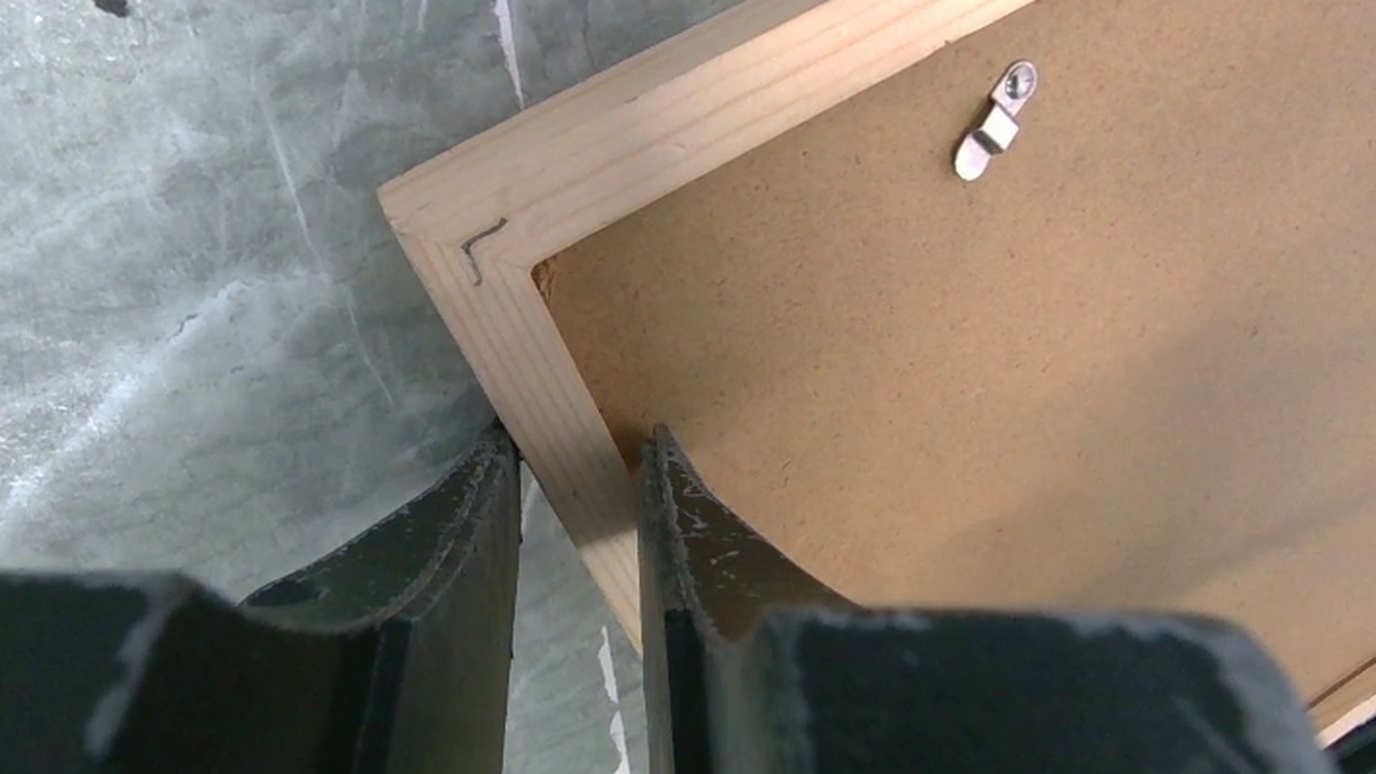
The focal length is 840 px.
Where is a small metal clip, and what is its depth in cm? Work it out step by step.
Location: (990, 135)
Edges: (964, 180), (1033, 64)
Apparent span = √((1033 − 964)² + (180 − 64)²) = 135 px
True span ≈ 2.3 cm
Distance = focal length × true span ÷ apparent span = 840 × 2.3 ÷ 135 = 14.3 cm
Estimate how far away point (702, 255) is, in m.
0.14
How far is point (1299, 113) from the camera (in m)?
0.18
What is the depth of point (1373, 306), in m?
0.21
